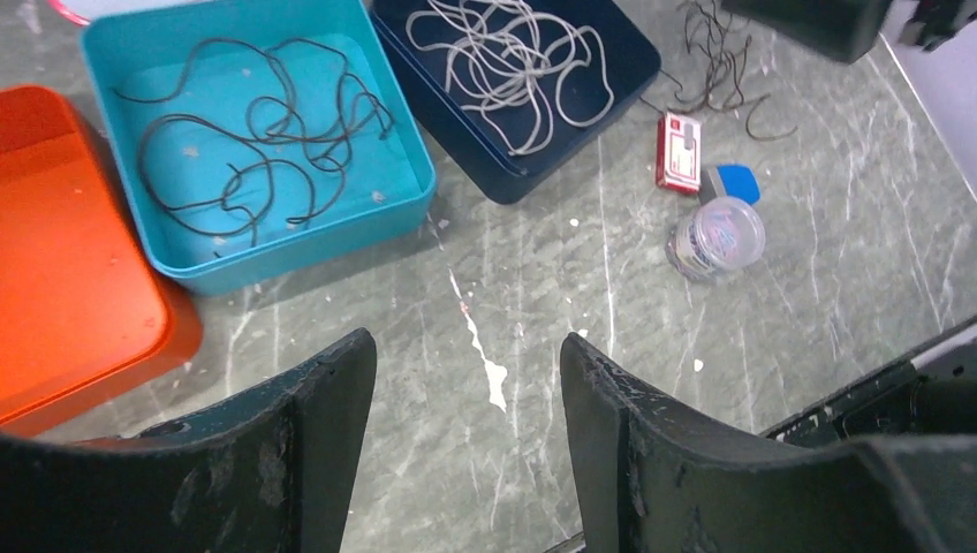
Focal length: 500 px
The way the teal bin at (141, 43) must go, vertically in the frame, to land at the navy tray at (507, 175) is down.
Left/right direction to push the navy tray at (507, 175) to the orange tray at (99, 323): left.
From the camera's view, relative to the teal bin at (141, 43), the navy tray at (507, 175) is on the right.
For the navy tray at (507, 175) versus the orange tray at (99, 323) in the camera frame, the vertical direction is up.
